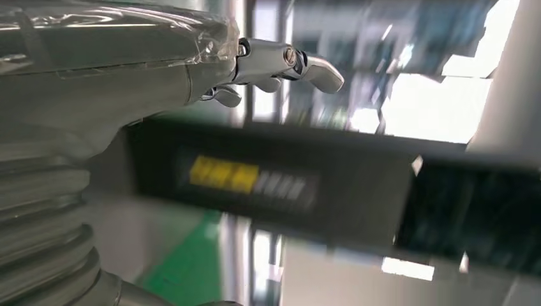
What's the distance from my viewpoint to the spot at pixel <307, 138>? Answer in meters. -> Depth: 0.308 m.
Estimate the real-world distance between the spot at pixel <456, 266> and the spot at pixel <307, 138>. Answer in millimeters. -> roughly 219 mm
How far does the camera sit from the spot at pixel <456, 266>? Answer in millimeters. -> Maybe 303 mm.
